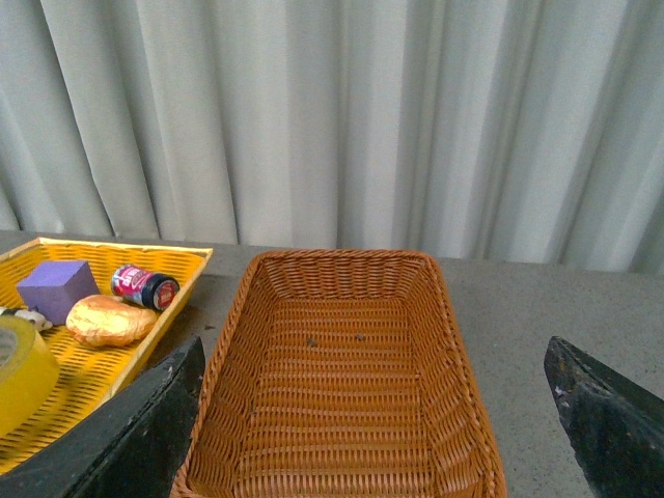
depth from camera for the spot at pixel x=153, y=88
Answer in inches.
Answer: 22.4 inches
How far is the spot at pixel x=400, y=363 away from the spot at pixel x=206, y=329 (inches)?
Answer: 9.6 inches
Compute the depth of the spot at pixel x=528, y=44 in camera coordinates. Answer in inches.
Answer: 21.7 inches
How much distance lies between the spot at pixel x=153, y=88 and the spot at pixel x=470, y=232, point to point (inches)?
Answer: 20.6 inches
